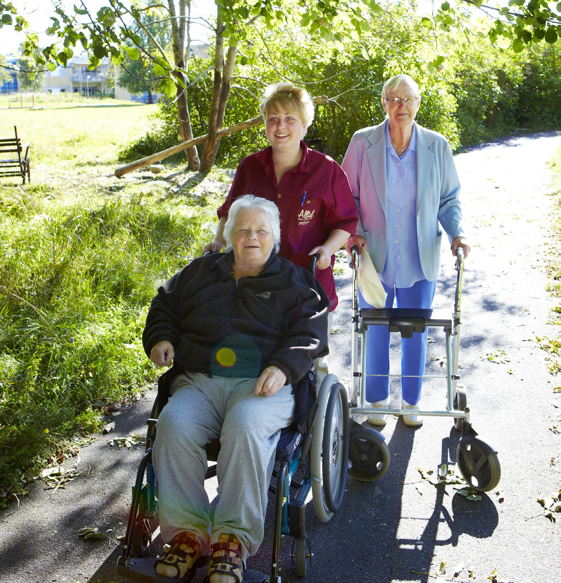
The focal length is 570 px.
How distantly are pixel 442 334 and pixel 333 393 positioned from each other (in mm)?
2909

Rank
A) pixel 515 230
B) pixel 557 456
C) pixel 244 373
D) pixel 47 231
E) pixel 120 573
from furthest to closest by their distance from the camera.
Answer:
pixel 515 230 → pixel 47 231 → pixel 557 456 → pixel 244 373 → pixel 120 573

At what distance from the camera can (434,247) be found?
346 centimetres

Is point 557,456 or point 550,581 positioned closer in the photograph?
point 550,581

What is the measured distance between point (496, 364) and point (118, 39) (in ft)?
12.9

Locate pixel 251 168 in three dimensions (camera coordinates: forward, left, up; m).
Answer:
(3.30, 0.17, 0.71)

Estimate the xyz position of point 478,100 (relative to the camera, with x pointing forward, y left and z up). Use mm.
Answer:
(20984, -7275, 7044)

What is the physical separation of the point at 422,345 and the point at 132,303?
9.17 ft

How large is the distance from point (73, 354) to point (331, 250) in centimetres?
225

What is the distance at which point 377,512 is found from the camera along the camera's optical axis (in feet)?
9.88

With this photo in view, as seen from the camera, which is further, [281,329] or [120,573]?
[281,329]

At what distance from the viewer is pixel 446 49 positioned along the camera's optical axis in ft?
36.7

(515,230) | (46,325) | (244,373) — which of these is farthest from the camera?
(515,230)

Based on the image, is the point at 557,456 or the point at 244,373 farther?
the point at 557,456

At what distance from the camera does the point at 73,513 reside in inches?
116

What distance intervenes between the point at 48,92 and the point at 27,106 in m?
17.3

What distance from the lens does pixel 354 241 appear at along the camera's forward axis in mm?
3490

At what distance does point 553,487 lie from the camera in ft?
10.3

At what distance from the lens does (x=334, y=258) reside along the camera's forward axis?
3.57 meters

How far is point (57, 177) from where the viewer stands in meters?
11.0

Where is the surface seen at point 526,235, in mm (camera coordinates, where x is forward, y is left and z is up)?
(8766, -3788, 866)

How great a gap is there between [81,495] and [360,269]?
204cm

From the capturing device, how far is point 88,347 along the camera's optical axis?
14.1 ft
